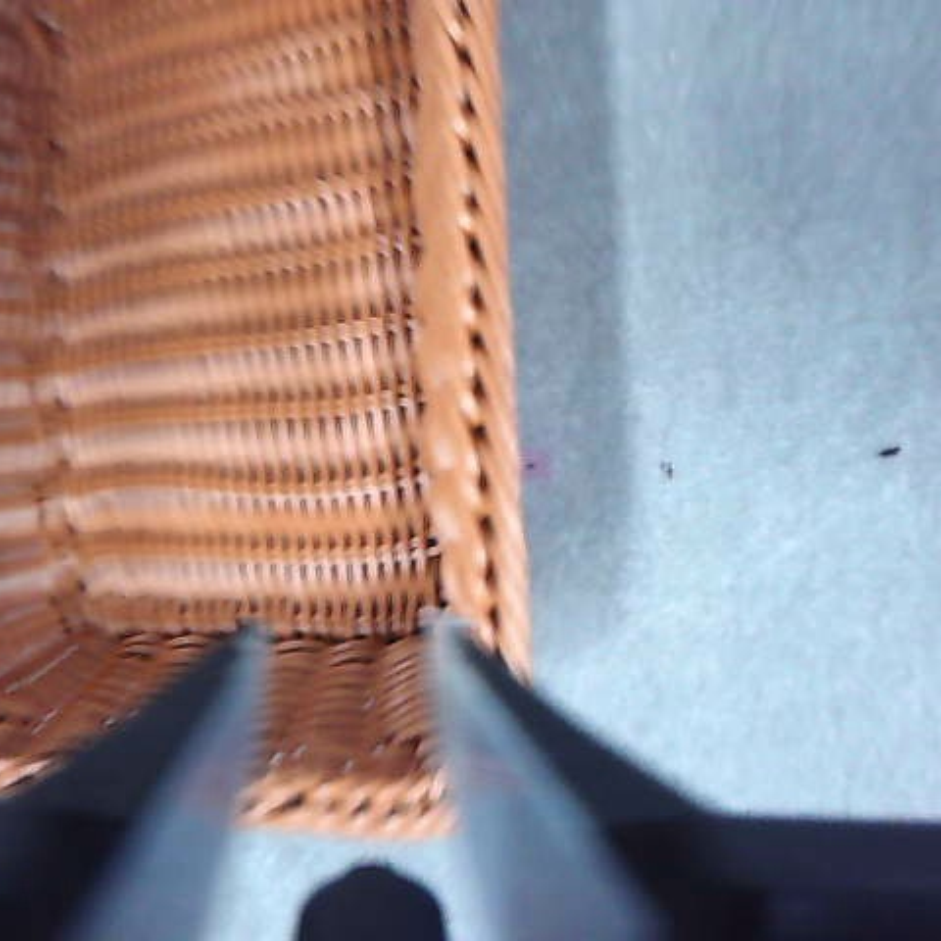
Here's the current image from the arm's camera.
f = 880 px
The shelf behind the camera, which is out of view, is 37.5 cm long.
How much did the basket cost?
The photo doesn't show what the basket cost, so I can't tell.

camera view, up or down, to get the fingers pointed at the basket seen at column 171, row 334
up

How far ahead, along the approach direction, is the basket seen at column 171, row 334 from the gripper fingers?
6.4 inches

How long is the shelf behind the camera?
37.5 cm

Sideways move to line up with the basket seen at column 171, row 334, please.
left 2.4 inches

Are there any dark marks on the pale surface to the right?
Yes, a few small ones.

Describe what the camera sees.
A brown woven basket sits on a pale bluish-grey surface, filling much of the left side of the view. Two dark gripper fingers with lighter inner faces reach in from the bottom, over the near end of the basket. The surface on the right is mostly bare, with a few small dark marks and a shadow beside the basket.

